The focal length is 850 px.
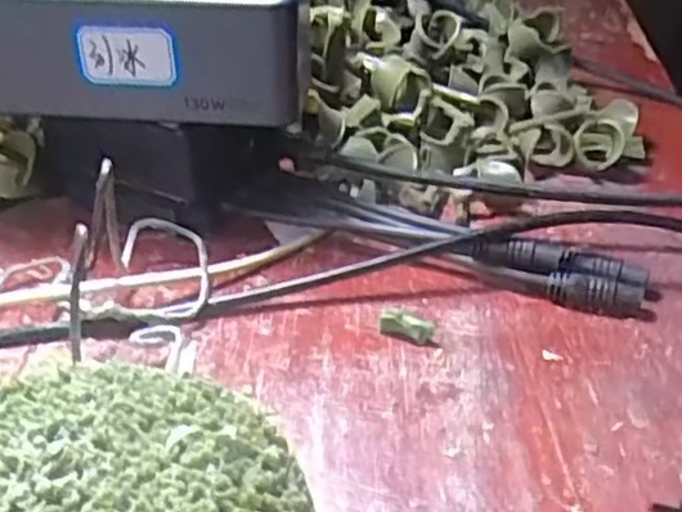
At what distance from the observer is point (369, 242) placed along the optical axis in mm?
344

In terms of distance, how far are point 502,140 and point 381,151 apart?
6.5cm

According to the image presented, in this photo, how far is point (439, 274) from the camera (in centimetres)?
32.9

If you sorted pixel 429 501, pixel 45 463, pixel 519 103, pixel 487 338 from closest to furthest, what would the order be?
pixel 45 463, pixel 429 501, pixel 487 338, pixel 519 103

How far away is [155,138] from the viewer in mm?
330

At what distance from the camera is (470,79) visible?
0.44m

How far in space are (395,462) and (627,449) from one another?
0.07m

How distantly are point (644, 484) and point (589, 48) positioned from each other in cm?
41.0

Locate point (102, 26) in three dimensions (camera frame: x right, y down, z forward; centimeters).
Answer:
(-8.4, -8.1, 30.5)

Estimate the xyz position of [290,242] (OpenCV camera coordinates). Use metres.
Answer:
(-0.021, -0.005, 0.350)

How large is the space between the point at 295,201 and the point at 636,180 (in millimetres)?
166

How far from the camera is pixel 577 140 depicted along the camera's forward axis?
1.344ft

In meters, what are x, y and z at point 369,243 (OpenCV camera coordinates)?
(0.012, -0.005, 0.344)

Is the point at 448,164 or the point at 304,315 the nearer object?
the point at 304,315

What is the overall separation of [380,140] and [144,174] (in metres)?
0.11

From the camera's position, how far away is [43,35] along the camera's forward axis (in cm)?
31.0

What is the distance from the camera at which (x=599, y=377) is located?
10.94 inches

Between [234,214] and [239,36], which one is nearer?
[239,36]

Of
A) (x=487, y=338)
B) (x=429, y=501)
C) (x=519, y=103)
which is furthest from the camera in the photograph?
(x=519, y=103)

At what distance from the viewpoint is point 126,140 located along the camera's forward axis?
1.098 ft

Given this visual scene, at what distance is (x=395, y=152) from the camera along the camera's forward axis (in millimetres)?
371

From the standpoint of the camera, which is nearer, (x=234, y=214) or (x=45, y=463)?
(x=45, y=463)

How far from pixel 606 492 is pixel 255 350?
0.12 meters
